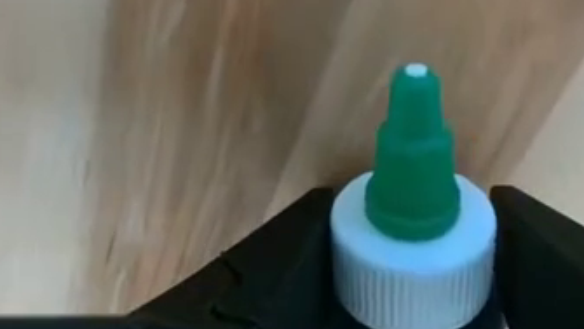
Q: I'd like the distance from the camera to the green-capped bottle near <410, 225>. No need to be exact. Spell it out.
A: nine centimetres
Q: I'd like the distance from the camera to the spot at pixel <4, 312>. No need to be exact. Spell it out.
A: thirteen centimetres
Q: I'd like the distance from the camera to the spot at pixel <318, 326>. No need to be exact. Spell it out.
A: nine centimetres
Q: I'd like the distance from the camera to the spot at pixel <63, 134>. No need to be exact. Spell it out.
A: ten centimetres
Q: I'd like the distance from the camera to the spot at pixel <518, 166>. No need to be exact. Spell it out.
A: eleven centimetres
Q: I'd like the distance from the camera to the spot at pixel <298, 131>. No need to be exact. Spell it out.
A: ten centimetres
